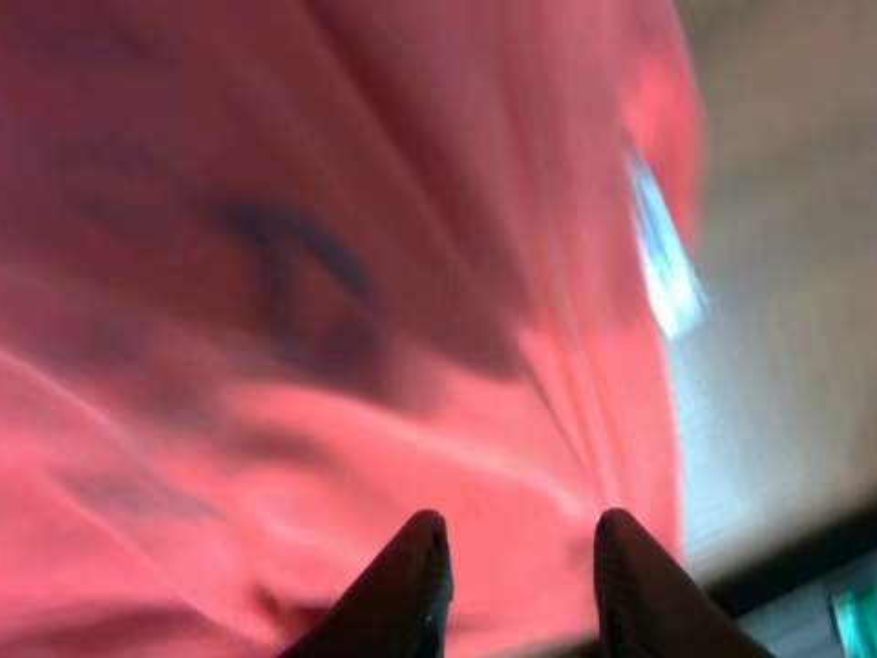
Operator: What's the offset between my fingertips and the red cloth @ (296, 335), per axis of my own frame? Report lengths in inches.
Robot: Left 1.9in; up 0.6in; forward 1.7in.
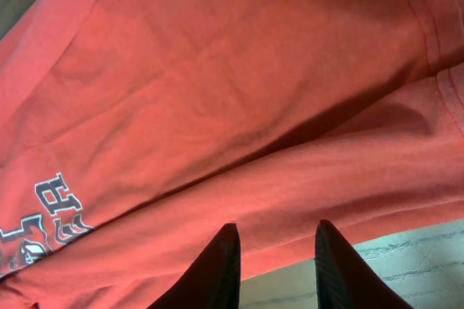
Operator: What's the offset between my fingertips and the red cloth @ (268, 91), per axis of my own frame? Report lengths in inches.
Robot: Left 0.2in; up 0.3in; forward 4.8in.
